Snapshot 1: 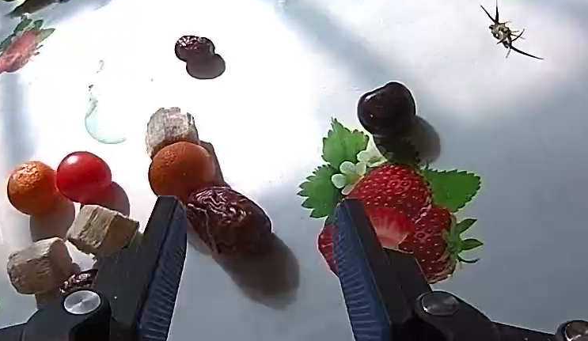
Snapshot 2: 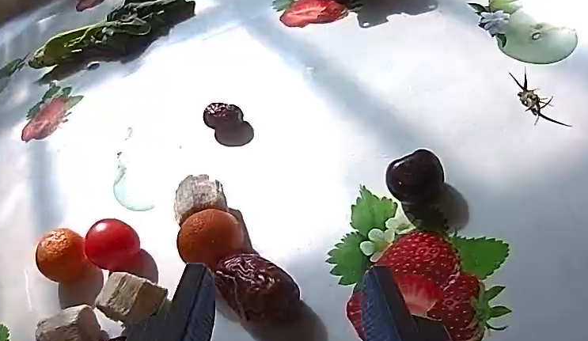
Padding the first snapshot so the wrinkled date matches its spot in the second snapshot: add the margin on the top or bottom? Top.
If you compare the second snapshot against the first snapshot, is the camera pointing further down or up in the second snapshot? Up.
